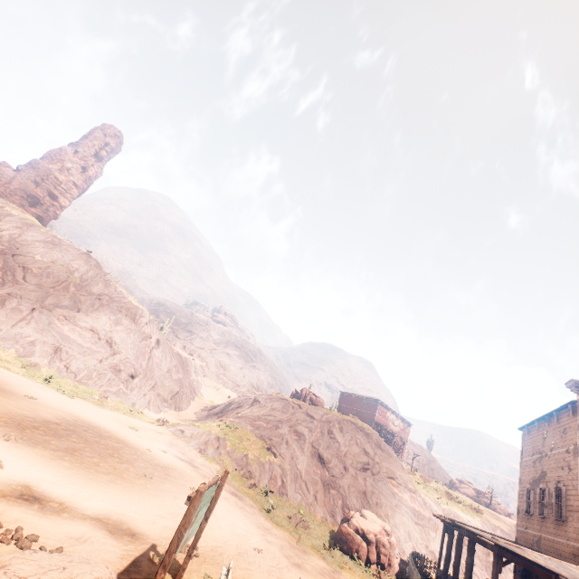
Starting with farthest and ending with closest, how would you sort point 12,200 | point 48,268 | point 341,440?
1. point 12,200
2. point 48,268
3. point 341,440

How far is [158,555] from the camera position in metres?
7.18

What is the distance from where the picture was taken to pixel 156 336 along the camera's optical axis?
3634cm

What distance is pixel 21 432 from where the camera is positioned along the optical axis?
409 inches

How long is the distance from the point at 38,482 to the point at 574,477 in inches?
835

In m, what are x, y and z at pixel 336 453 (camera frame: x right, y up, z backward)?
(4.23, -14.92, -26.30)

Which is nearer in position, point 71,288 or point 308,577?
point 308,577

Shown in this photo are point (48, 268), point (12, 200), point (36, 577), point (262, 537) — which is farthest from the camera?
point (12, 200)

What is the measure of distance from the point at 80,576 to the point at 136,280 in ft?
279

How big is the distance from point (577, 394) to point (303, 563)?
15526 millimetres

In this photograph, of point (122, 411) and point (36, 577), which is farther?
point (122, 411)

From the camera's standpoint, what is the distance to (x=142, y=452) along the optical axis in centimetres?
1541

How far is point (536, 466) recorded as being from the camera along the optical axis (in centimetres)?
1753

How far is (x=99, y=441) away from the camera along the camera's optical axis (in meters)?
13.8

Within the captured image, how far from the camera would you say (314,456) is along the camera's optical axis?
2530 cm

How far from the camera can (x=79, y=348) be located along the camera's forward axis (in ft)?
87.5

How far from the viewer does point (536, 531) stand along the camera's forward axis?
15.8 meters

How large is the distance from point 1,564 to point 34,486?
22.5ft

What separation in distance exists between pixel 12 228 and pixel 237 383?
140 ft

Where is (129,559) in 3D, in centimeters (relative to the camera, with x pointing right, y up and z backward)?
(-361, -610, -654)

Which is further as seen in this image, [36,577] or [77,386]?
[77,386]

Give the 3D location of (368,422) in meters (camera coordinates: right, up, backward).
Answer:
(12.07, -20.34, -44.12)

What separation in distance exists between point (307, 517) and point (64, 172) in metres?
66.6
